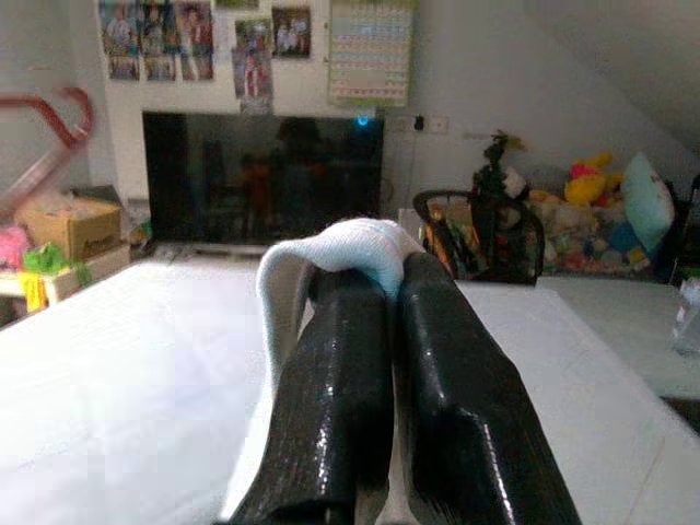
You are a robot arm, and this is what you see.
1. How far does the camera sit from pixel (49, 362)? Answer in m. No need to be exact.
0.47 metres
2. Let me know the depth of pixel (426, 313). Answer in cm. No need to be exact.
7 centimetres
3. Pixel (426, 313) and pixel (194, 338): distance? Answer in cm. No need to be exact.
52 centimetres
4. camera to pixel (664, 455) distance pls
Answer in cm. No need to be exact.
39 centimetres
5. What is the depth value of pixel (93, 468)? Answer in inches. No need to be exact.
13 inches
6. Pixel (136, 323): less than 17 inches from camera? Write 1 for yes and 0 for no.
0
